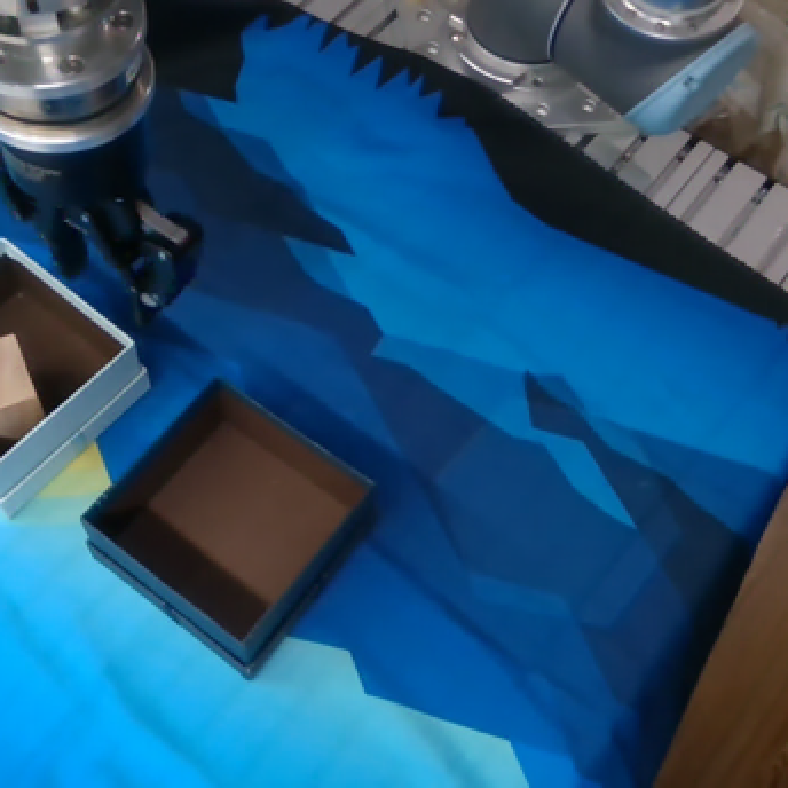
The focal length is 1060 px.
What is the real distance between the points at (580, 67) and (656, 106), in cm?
8.0
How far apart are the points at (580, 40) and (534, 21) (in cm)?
5.0
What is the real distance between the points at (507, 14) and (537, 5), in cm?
3.8
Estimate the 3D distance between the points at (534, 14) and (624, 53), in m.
0.101
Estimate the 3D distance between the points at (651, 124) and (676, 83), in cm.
4.5
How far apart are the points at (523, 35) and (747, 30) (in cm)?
19.1
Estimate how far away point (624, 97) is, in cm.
89.0
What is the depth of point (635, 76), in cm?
86.8
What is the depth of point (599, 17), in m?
0.868
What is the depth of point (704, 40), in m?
0.825
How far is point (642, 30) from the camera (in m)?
0.828
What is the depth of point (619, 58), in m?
0.865
